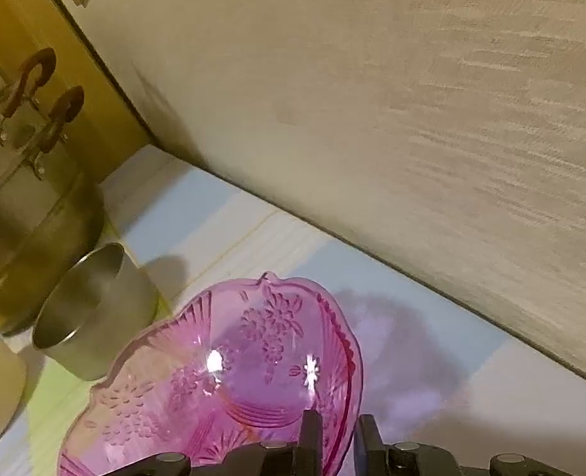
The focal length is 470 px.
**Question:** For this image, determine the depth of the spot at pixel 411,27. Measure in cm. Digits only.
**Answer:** 13.4

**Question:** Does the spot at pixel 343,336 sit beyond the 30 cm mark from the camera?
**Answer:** no

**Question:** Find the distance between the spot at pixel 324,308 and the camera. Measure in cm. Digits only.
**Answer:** 18.8

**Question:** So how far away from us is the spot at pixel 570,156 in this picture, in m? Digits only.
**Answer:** 0.114

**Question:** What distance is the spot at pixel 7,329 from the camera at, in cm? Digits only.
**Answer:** 49.1

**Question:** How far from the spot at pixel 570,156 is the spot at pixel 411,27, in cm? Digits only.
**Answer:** 6.1

